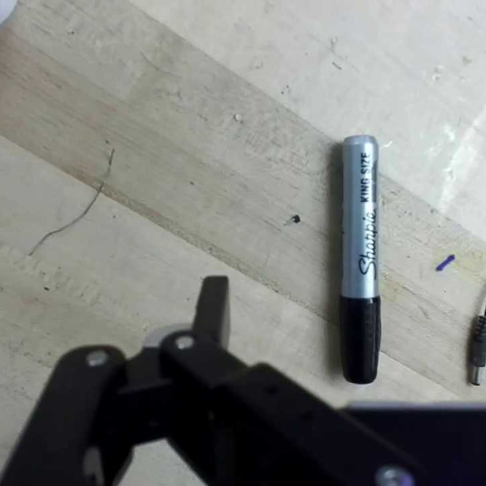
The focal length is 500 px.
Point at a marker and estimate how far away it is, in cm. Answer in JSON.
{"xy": [360, 152], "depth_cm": 27.3}
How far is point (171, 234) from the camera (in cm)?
26.6
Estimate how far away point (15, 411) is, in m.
0.253
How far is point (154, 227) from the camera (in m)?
0.264
